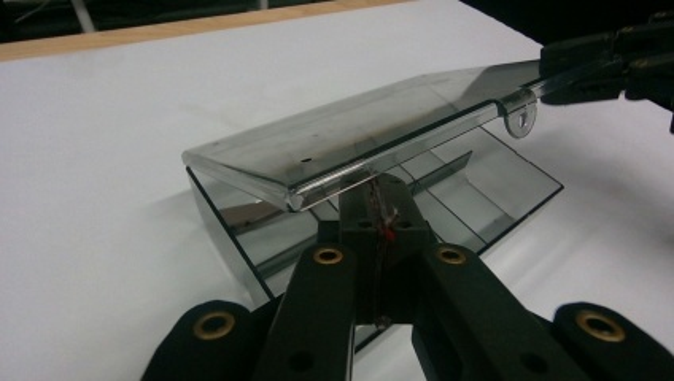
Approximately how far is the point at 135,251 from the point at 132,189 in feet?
0.157

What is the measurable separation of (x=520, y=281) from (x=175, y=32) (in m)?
0.421

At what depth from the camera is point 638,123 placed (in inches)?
14.37

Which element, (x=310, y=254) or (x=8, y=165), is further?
(x=8, y=165)

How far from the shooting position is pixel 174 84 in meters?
0.297

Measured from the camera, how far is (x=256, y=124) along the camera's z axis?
10.86 inches

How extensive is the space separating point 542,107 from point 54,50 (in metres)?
0.498

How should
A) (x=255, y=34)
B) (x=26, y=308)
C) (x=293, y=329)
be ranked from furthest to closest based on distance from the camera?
(x=255, y=34) → (x=26, y=308) → (x=293, y=329)

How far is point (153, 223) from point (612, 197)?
341 mm

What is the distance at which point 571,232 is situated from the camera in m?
0.245

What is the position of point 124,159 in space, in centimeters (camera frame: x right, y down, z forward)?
(-14.5, -2.1, 23.4)

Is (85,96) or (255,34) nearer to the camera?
(85,96)

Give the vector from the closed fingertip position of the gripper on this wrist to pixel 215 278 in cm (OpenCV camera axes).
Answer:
(-7.6, 4.6, 7.5)

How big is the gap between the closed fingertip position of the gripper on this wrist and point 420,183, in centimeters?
12.6

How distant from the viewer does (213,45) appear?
0.351 meters

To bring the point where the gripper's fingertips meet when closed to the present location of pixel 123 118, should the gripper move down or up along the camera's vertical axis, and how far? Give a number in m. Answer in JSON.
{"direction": "up", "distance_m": 0.057}

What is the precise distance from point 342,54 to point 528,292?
0.289 metres

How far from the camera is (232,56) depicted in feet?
1.117

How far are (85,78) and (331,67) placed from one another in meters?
0.218

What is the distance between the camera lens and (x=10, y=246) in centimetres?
18.3

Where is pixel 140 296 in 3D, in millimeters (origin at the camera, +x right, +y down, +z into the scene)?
(-100, 54, 175)

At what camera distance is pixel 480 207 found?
0.811 feet

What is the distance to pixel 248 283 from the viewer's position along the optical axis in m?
0.171

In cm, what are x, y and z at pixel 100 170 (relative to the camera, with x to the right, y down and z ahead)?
(-15.5, -1.3, 22.5)

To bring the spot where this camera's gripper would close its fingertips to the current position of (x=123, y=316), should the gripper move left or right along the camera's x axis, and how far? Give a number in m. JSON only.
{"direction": "left", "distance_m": 0.114}

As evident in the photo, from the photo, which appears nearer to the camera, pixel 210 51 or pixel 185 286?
pixel 185 286

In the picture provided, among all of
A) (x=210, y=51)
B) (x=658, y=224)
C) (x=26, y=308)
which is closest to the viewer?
(x=26, y=308)
